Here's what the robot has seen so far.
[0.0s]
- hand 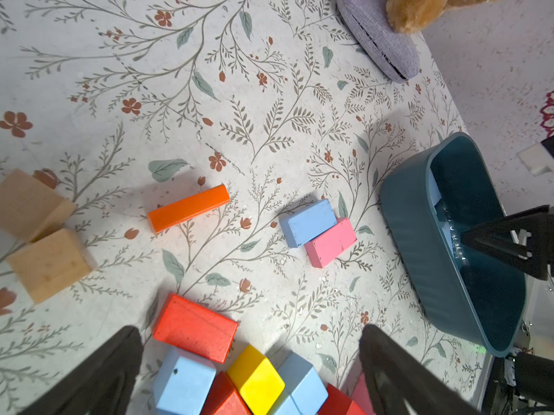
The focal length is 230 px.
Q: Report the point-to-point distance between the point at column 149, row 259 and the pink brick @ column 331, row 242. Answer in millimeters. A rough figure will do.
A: 180
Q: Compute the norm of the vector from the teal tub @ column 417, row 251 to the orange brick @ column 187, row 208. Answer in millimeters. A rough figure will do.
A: 284
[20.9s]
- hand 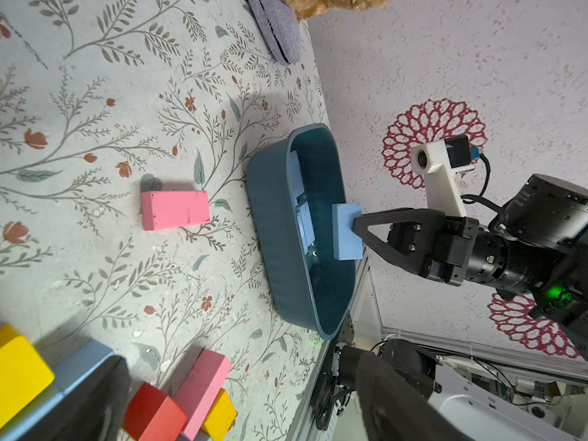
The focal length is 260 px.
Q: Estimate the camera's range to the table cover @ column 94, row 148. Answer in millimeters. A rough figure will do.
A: 165
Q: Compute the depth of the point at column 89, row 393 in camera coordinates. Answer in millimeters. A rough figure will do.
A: 66
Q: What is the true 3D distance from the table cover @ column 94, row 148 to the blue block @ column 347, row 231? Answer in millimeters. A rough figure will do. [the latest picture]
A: 259
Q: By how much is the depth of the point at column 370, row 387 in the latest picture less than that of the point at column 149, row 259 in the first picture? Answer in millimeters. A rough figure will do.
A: 91
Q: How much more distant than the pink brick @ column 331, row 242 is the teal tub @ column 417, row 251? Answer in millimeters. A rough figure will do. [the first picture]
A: 50
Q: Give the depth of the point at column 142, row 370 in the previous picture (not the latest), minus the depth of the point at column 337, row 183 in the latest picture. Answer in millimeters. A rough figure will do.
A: -258
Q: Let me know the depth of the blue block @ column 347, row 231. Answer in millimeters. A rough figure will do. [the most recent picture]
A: 321
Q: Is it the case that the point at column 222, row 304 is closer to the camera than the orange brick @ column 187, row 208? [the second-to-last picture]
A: no
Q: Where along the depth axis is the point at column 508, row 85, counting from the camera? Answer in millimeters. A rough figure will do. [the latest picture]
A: 519
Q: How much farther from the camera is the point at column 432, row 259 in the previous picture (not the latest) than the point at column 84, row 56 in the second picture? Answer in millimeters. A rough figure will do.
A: 135
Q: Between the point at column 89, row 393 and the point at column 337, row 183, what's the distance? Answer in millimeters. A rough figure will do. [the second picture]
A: 391
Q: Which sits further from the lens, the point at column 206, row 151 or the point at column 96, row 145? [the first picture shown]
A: point at column 206, row 151
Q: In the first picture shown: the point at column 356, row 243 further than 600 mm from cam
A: no
